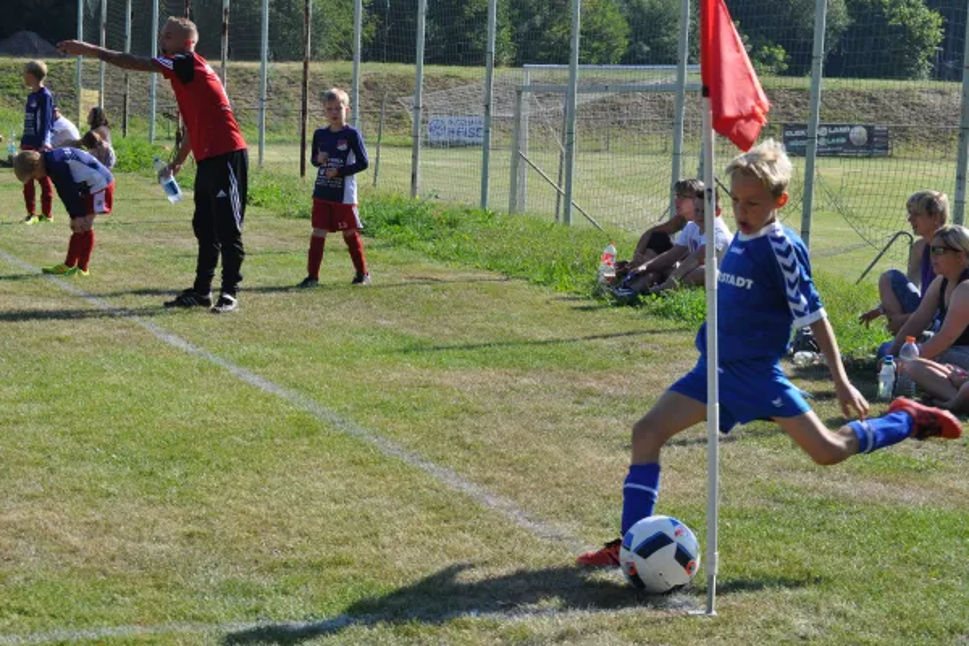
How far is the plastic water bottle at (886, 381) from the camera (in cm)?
862.5
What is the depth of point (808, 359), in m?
9.672
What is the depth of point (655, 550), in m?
4.973
